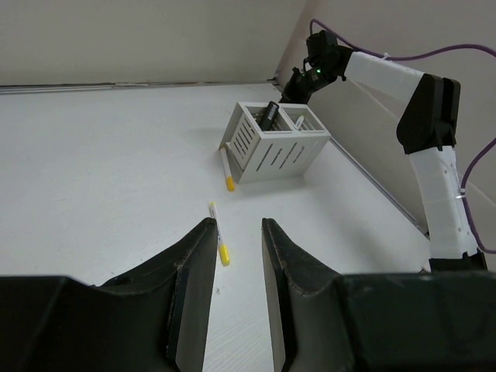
Query: distance from fingertips to the yellow cap at (226, 253) (cm)?
Result: The yellow cap at (226, 253) is 36.9 cm away.
